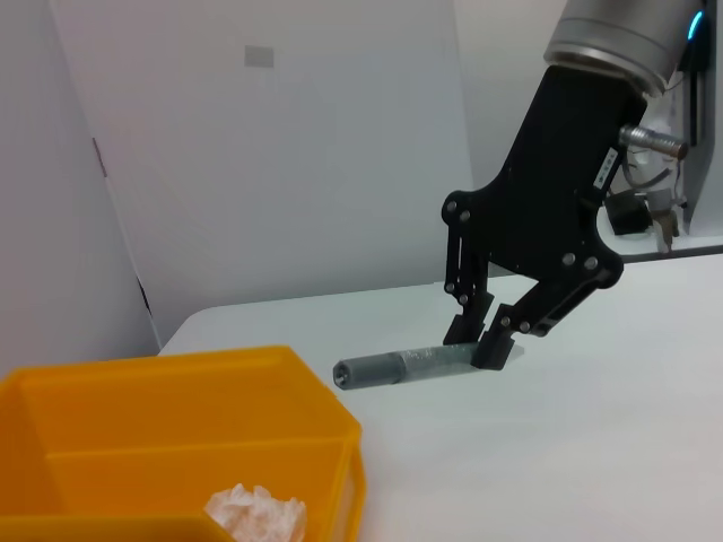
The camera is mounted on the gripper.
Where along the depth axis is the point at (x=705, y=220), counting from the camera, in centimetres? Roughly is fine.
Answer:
The point at (x=705, y=220) sits about 183cm away.
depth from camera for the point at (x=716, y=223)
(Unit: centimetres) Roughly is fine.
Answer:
The depth is 183cm.
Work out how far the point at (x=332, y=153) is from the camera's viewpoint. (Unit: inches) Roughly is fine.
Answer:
Roughly 29in from the viewpoint.
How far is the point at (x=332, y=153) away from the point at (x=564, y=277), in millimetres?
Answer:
Somewhere around 443mm.
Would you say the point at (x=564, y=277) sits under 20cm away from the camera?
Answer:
No.
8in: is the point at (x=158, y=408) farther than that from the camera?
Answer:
Yes.
